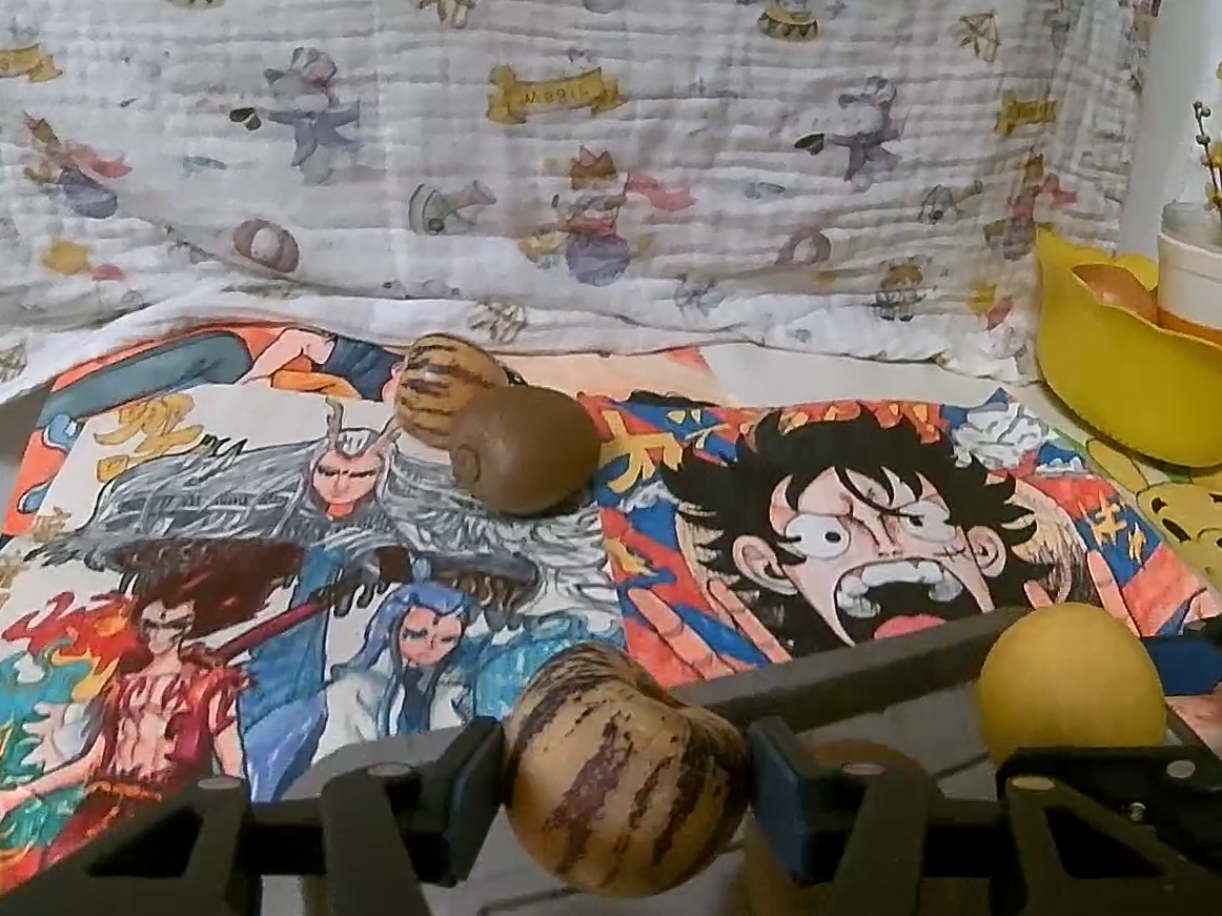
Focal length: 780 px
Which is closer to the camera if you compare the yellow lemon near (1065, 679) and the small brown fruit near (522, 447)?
yellow lemon
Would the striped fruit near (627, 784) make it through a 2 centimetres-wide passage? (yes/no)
no
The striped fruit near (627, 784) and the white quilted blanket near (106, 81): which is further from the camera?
white quilted blanket
